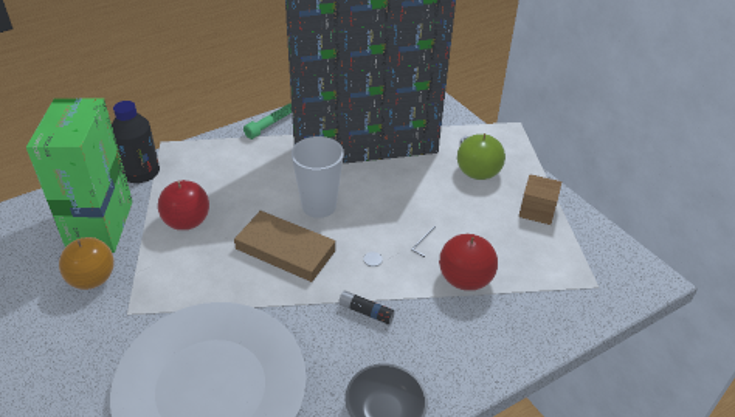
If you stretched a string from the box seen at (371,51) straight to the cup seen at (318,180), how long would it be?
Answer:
0.184 m
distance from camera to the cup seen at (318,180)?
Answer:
0.873 m
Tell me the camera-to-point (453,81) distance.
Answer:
2.887 m
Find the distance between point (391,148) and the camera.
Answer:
1.012 m
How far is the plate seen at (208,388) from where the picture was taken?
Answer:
0.733 m
